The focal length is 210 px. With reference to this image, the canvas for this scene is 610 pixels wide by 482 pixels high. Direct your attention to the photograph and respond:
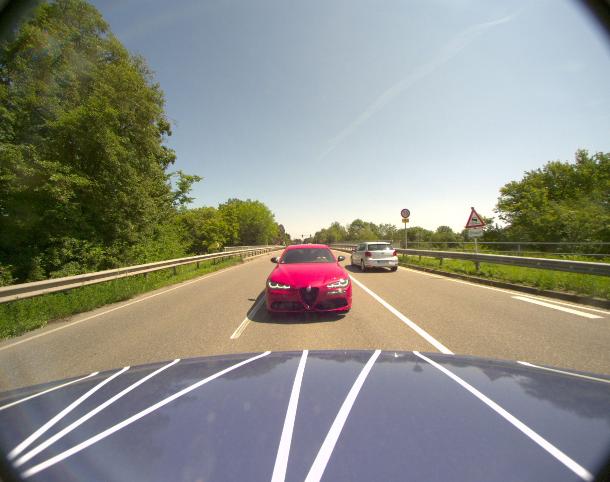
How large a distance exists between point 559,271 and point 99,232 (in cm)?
1671

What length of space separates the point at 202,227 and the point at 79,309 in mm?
59061

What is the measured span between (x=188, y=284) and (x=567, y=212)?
25465 mm

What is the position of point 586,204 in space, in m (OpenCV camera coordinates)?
(22.77, -3.16, 17.40)

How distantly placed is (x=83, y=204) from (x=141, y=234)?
2361 mm

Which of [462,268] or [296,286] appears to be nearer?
[296,286]

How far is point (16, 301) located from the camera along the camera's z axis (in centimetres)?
416

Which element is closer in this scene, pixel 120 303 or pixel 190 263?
pixel 120 303

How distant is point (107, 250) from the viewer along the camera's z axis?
29.3 ft

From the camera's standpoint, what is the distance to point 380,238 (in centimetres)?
7538

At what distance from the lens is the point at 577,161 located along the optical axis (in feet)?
65.7

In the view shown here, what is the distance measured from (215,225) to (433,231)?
2822 inches

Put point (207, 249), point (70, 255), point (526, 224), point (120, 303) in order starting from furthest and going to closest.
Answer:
1. point (207, 249)
2. point (526, 224)
3. point (70, 255)
4. point (120, 303)

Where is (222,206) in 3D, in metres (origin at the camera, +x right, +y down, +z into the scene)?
(-26.67, -11.82, 68.67)

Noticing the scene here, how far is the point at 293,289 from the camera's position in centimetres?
416

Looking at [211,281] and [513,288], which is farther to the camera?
[211,281]

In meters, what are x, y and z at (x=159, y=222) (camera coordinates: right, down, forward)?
(-9.20, -1.34, 13.43)

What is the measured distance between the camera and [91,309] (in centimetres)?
514

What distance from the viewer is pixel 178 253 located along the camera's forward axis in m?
13.0

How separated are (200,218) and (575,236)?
190 feet

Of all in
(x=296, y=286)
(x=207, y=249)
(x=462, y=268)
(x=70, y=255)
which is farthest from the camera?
(x=207, y=249)

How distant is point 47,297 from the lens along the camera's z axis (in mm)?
4632

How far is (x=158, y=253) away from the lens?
1190 centimetres
